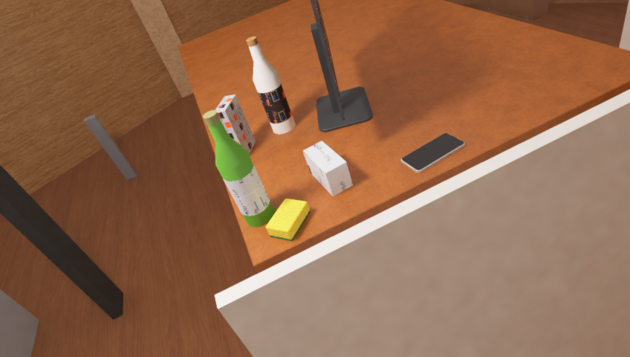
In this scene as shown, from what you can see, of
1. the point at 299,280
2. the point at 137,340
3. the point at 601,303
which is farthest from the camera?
the point at 137,340

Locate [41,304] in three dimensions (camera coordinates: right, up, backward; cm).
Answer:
(-158.1, -72.7, -231.7)

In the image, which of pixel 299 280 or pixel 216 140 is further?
pixel 216 140

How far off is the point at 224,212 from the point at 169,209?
1.476 ft

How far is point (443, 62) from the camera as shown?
1355 mm

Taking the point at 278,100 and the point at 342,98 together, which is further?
the point at 342,98

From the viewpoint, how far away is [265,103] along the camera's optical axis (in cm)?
122.3

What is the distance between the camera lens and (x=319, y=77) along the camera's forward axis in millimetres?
1529

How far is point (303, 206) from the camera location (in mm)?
937

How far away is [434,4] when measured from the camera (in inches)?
70.52

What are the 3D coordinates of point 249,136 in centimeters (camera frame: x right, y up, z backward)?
(-20.5, 13.1, -125.1)

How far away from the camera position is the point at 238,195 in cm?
91.6

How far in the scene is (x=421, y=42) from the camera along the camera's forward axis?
1527 millimetres

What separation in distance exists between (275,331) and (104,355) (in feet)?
6.062

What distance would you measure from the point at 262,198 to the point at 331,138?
0.340 meters

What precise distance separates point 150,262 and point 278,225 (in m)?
1.720

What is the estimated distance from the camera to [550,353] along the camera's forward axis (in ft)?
2.850

